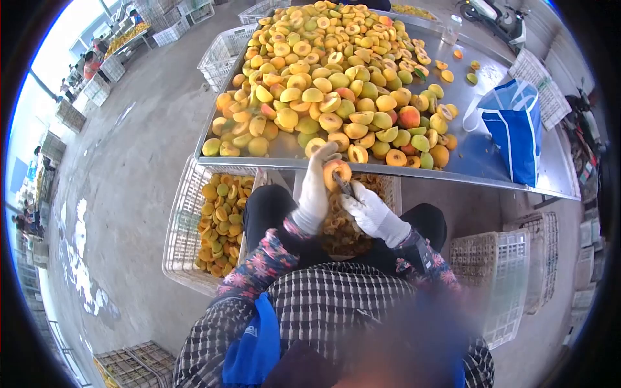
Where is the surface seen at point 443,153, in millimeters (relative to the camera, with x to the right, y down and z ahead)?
(398, -112, 487)

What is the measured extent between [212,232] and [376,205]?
28.22 inches

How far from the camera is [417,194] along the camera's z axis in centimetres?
84.9

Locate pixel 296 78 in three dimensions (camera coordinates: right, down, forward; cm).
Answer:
(-3.9, -31.9, 50.2)

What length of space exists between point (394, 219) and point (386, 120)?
28.7 centimetres

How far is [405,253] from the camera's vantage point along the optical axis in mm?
293

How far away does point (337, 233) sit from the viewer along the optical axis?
0.624 m

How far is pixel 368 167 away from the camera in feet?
1.530

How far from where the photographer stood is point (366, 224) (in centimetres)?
32.4

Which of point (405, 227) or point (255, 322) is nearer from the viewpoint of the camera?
point (255, 322)

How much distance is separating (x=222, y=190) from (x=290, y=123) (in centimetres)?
49.5

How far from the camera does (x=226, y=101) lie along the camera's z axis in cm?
56.9

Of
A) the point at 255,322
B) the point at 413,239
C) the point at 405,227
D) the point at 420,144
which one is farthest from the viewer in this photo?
the point at 420,144

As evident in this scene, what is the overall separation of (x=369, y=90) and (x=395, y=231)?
424mm

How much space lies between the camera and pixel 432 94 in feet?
1.786

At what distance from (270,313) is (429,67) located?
1.031 metres

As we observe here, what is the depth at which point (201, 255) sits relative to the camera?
0.791 metres

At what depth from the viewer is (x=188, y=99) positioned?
124.6cm

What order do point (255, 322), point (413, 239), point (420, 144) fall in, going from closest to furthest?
point (255, 322) → point (413, 239) → point (420, 144)

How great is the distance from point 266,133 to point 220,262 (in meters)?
0.637

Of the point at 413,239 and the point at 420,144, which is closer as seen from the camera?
the point at 413,239

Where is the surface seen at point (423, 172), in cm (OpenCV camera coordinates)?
(28.9, -4.7, 44.7)

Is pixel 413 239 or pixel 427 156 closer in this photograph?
pixel 413 239
